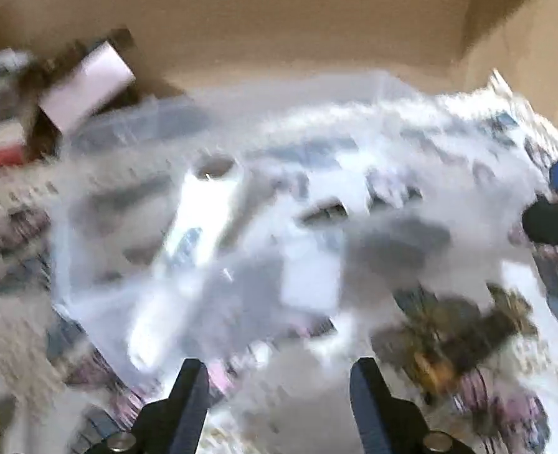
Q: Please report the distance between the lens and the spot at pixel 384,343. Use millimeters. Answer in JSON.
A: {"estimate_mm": 193}
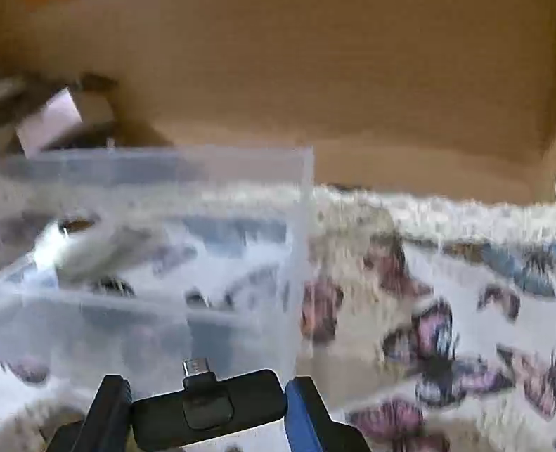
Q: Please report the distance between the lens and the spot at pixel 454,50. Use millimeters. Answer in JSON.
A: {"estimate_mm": 345}
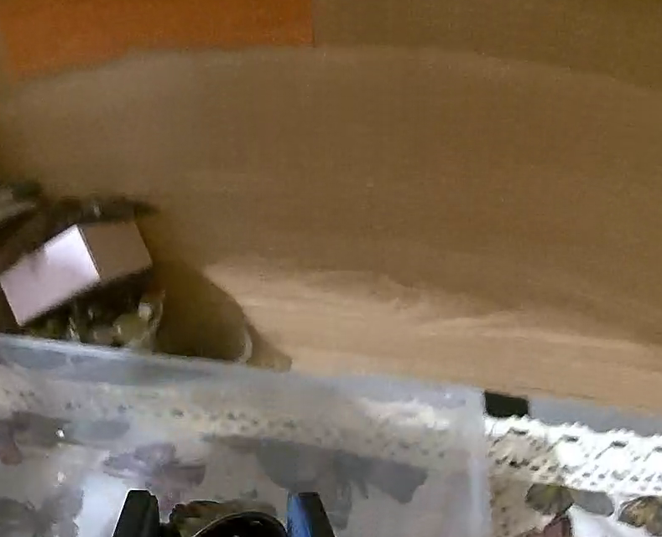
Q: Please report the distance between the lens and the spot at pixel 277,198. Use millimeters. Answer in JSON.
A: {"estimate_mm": 312}
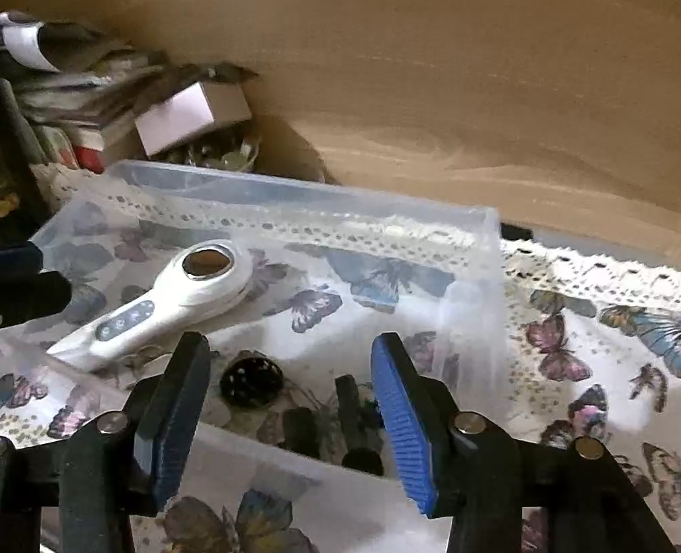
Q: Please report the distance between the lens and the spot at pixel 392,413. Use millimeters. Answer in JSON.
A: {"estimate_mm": 97}
